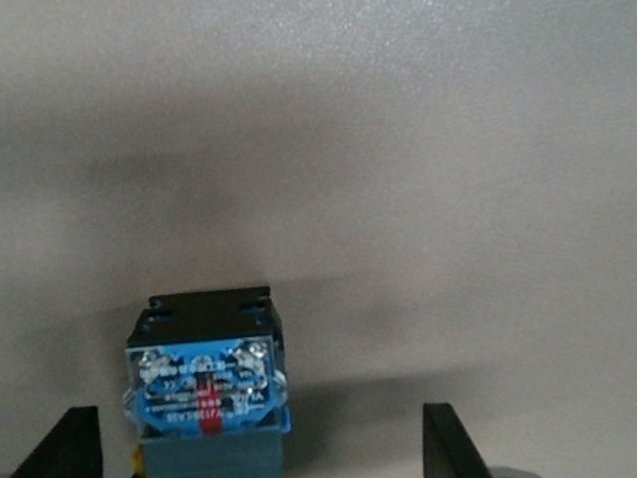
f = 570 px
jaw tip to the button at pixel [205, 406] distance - 1.6 inches
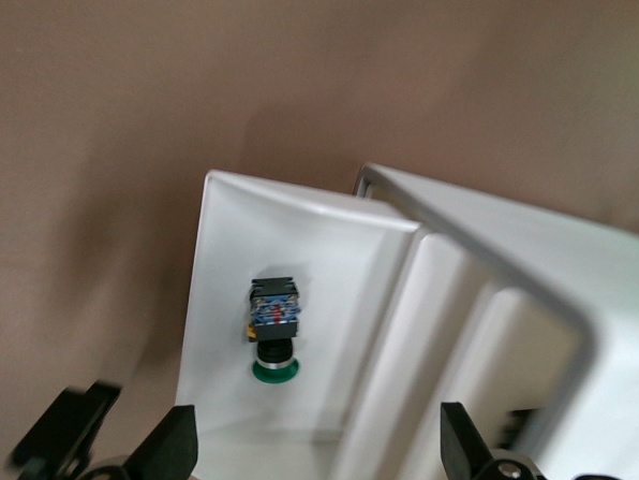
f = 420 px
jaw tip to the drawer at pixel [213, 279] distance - 6.7 inches
